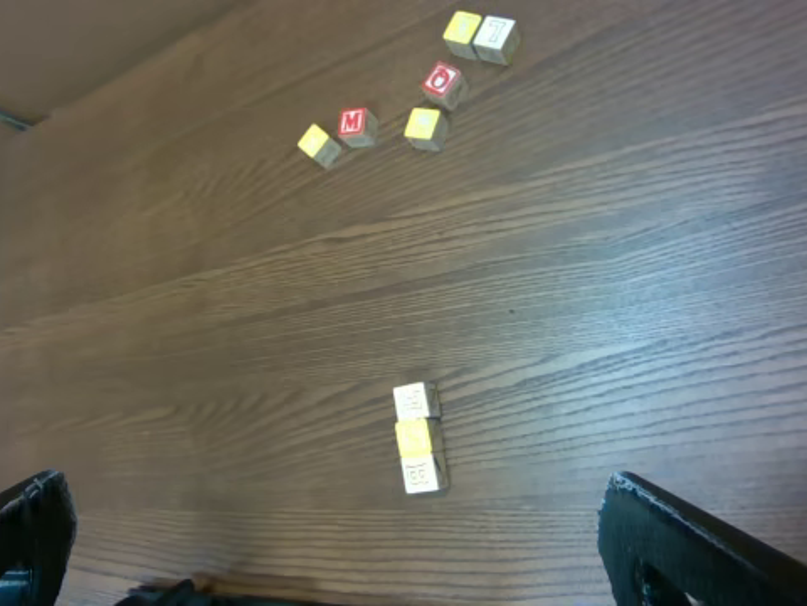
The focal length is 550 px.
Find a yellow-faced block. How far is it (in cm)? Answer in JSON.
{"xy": [417, 431], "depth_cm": 47.2}
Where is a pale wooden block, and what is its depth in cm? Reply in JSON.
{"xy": [414, 396], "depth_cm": 47.9}
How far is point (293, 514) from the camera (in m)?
0.556
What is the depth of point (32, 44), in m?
0.830
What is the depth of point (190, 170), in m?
0.738
